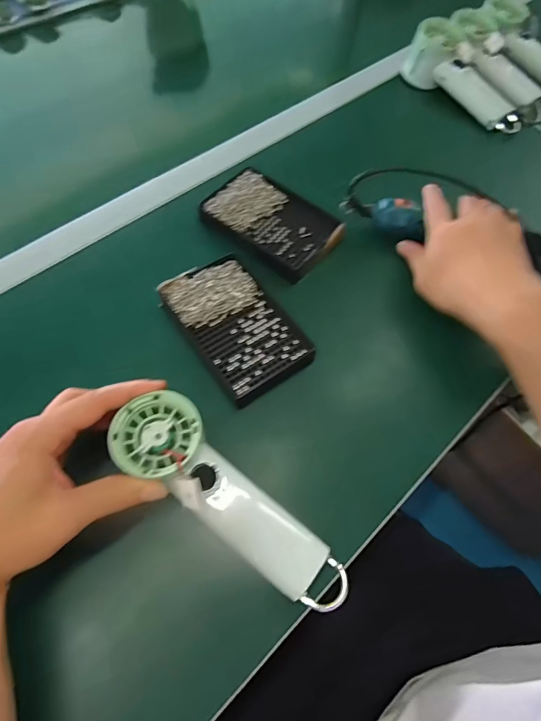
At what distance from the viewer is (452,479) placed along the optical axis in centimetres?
97.3

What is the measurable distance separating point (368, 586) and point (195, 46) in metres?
1.515

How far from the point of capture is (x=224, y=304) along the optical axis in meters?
0.393

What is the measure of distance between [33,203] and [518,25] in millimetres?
1130

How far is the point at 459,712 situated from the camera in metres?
0.289

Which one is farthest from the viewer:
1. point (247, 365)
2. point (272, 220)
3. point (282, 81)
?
point (282, 81)

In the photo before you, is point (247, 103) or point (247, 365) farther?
point (247, 103)

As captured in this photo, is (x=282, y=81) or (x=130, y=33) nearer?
(x=130, y=33)

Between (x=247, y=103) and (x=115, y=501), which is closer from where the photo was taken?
(x=115, y=501)

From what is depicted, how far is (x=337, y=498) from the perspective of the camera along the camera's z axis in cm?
57.1

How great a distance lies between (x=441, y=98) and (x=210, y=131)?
38.59 inches

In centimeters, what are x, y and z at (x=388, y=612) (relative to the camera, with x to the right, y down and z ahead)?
(14.5, 31.0, 50.5)

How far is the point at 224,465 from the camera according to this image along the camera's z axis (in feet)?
0.992

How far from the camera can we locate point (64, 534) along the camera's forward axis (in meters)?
0.253

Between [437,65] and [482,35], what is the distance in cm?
8.0

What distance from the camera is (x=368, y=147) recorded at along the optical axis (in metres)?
0.706

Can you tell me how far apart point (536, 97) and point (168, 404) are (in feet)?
2.167

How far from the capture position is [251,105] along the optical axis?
136.1 centimetres

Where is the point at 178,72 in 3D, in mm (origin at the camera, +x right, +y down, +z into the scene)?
(-289, -903, 1285)

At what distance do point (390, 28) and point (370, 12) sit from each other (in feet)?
0.312

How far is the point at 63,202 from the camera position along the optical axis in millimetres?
1164

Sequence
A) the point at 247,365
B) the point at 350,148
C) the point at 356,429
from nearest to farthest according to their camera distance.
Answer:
the point at 247,365, the point at 356,429, the point at 350,148

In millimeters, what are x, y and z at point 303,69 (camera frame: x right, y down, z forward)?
(101, -889, 1254)
